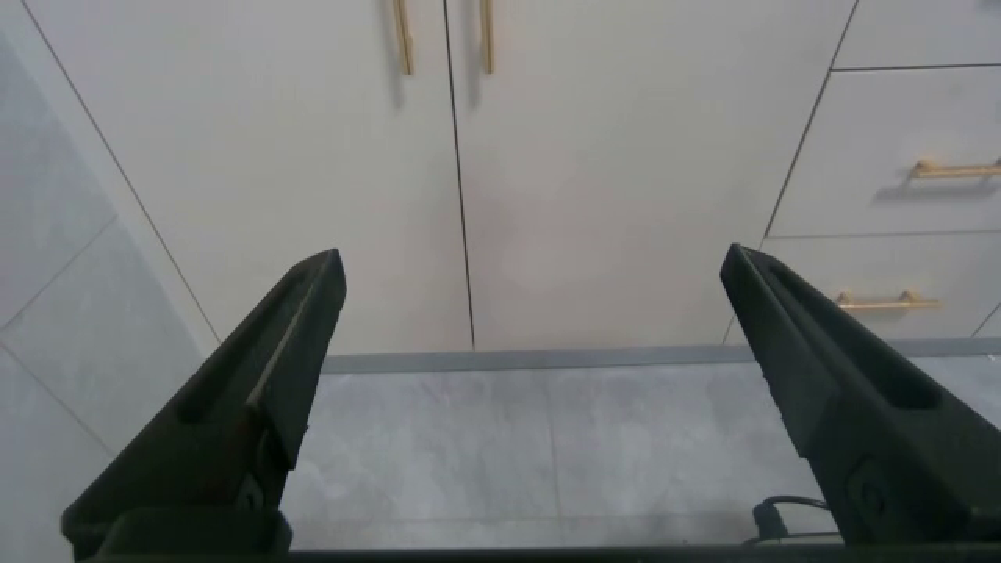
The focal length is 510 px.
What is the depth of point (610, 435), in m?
0.864
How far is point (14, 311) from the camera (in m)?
0.485
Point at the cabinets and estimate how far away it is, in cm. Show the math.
Location: (627, 172)
Edges: (125, 176), (911, 176)
Apparent size = 911 - 125 = 786 px
Actual size ≈ 99.1 cm
Depth = focal length · actual size / apparent size = 510 · 99.1 / 786 = 64.3 cm
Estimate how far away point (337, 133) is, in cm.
57.4
